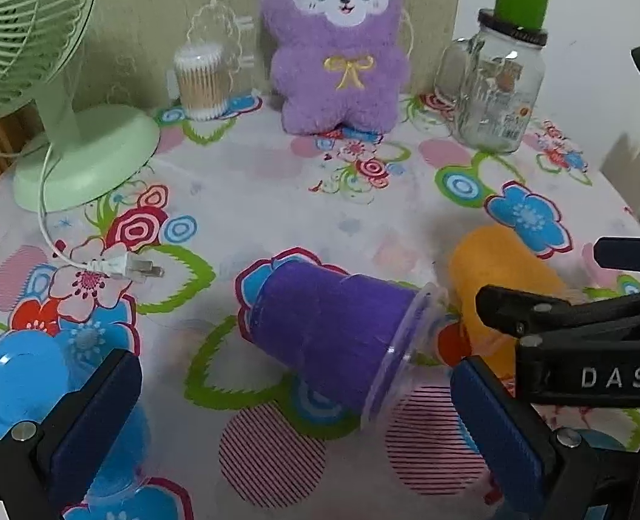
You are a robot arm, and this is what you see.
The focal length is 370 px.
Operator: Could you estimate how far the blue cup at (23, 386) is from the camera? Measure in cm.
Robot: 10
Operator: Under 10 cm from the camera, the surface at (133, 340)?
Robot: no
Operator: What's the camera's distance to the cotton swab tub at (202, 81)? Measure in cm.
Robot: 34
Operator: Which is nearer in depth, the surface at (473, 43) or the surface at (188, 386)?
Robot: surface at (188, 386)
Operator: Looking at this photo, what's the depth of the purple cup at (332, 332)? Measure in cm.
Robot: 15
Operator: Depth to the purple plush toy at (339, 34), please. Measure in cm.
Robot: 28
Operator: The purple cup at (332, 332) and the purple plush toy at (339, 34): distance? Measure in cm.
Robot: 26
